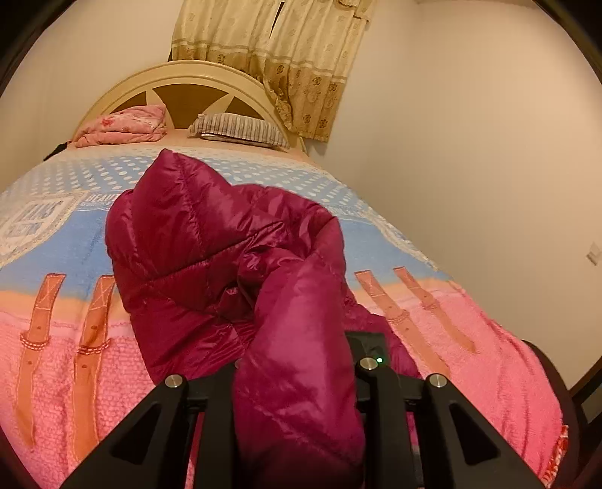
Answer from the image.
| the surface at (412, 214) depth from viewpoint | 63 inches |
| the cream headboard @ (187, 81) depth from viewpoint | 43 inches |
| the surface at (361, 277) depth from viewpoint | 18 inches |
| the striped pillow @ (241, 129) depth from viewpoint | 49 inches |
